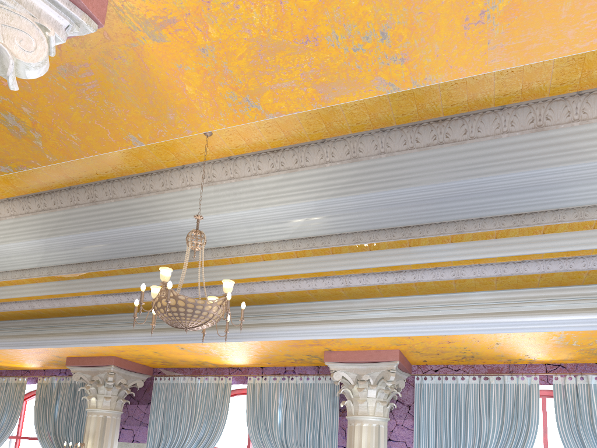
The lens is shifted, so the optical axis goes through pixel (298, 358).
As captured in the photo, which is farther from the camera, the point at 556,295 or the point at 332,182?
the point at 556,295

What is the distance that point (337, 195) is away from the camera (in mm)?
5241

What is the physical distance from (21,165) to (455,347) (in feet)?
16.7

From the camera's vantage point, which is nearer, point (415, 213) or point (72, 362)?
point (415, 213)

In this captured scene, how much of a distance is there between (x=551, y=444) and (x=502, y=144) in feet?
14.7

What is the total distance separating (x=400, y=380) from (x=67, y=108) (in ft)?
19.3

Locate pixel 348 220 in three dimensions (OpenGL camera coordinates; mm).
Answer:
(553, 1531, -5539)

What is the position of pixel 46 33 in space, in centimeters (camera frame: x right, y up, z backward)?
(-77, 99, -152)

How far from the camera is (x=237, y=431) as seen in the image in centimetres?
902

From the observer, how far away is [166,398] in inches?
354

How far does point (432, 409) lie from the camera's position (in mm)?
7260

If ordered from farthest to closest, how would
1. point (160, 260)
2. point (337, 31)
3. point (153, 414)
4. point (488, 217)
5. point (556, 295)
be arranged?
point (153, 414) → point (160, 260) → point (556, 295) → point (488, 217) → point (337, 31)

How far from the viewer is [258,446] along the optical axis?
813 centimetres

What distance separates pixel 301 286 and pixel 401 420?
2725mm

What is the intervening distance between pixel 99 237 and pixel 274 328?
103 inches

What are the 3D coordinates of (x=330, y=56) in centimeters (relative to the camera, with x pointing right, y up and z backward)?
(12, 114, -190)

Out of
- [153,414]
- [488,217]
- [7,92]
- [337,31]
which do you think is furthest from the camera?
[153,414]

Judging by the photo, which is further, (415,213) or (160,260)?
(160,260)

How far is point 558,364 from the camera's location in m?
6.89

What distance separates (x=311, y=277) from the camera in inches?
237

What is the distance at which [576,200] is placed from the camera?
4761 mm

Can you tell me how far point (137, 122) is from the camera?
2347mm

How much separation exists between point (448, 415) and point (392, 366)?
48.7 inches
